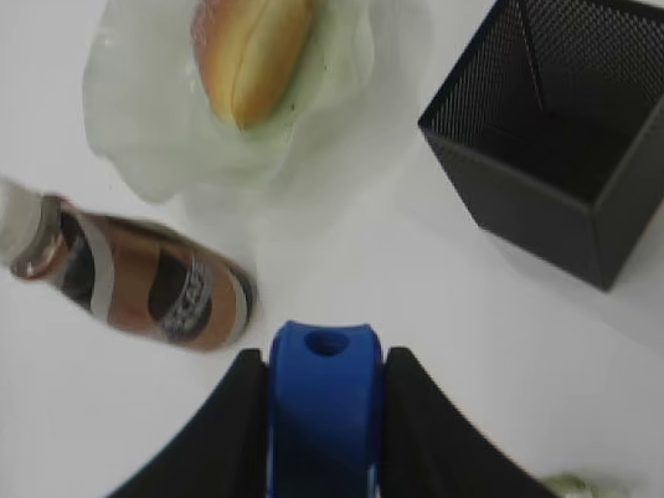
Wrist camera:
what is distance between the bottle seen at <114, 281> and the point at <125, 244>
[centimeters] Around 1.8 cm.
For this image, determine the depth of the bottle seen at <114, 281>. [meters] The depth is 0.278 m.
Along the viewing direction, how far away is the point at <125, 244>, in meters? It's 0.284 m away.
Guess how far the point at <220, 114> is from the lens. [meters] Maybe 0.374 m.
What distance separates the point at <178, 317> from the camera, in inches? Somewhere near 12.2 in.
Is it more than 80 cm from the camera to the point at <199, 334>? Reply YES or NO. NO
